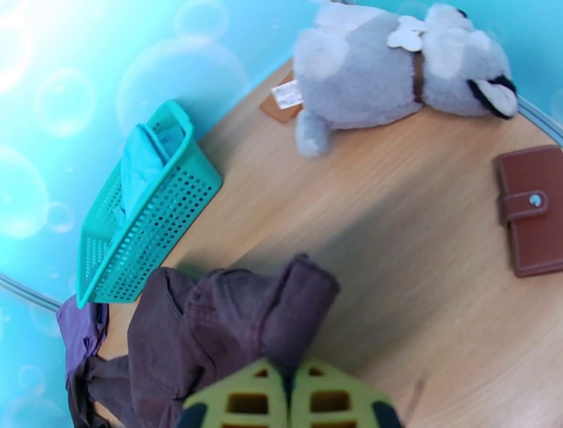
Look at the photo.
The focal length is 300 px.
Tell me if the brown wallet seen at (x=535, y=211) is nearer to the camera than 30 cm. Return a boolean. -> true
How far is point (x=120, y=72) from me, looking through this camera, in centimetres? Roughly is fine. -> roughly 44 cm
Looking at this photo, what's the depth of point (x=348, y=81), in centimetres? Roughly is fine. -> roughly 25 cm
